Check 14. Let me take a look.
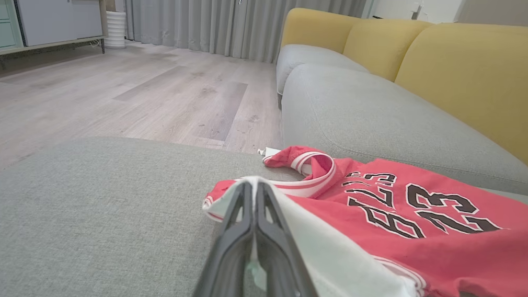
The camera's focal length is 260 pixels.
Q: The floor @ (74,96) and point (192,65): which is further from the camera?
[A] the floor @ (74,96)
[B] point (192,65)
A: B
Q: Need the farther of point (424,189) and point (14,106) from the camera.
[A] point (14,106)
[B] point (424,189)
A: A
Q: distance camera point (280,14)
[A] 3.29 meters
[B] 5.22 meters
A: A
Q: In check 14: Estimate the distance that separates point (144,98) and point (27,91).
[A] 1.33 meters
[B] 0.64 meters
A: B
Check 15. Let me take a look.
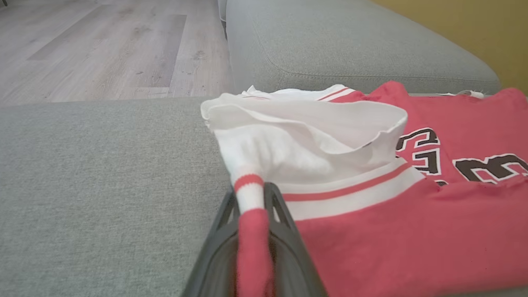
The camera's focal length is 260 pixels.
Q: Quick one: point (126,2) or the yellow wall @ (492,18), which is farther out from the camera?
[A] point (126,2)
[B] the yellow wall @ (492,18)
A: A
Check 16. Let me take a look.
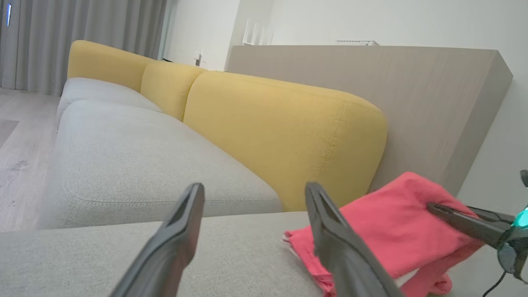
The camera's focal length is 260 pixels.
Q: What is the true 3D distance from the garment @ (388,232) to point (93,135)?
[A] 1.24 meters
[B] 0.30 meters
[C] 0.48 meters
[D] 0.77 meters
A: D
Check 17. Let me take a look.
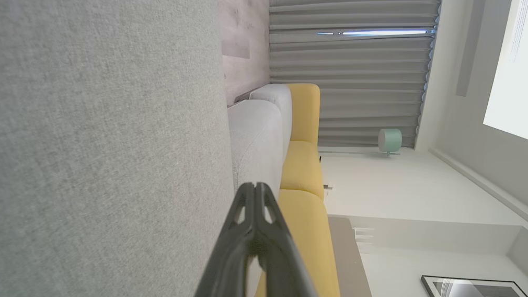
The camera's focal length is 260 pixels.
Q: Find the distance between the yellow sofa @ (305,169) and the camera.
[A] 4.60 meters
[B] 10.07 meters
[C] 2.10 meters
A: C
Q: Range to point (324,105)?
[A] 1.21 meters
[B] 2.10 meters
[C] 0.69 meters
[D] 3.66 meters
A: D
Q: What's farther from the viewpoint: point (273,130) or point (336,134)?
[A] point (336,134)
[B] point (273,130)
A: A
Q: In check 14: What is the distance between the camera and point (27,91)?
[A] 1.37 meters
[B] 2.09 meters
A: A
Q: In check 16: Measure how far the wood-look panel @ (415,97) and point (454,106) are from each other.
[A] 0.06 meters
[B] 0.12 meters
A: B
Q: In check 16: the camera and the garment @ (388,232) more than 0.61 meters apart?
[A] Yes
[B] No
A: B
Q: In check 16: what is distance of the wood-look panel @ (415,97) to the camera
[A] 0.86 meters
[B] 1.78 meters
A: A
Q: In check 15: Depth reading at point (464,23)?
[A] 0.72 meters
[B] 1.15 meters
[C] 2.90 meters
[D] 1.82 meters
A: A
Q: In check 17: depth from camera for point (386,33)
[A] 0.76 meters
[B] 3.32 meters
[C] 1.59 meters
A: B
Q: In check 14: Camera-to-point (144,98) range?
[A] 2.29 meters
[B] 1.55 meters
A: B
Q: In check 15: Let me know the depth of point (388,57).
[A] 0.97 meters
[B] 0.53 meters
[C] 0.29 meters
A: B
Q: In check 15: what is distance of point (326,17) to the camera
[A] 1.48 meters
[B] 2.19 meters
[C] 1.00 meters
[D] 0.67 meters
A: D
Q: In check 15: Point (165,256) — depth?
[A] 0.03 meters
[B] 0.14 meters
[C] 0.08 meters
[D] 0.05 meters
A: B
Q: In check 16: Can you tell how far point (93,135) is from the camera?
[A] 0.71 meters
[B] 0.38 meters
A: A
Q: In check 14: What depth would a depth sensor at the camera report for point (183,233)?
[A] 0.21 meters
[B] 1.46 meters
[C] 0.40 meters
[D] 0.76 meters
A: A
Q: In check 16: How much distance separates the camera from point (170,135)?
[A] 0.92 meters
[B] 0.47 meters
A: A
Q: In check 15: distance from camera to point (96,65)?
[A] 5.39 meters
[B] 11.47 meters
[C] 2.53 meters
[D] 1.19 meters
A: D
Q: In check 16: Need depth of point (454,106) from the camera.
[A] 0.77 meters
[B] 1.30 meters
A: A
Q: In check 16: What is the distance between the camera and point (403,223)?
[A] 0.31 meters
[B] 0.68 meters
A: A
